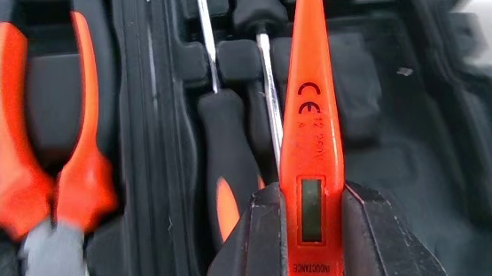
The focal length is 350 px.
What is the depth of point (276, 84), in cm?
14.3
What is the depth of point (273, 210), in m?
0.081
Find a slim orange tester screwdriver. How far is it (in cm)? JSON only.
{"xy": [311, 165], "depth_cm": 8.8}
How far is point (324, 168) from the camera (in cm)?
8.8
